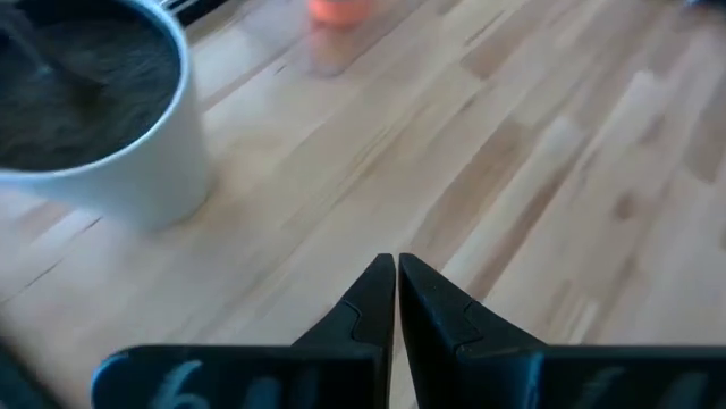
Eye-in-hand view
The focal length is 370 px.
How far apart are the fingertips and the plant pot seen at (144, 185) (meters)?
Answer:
0.188 m
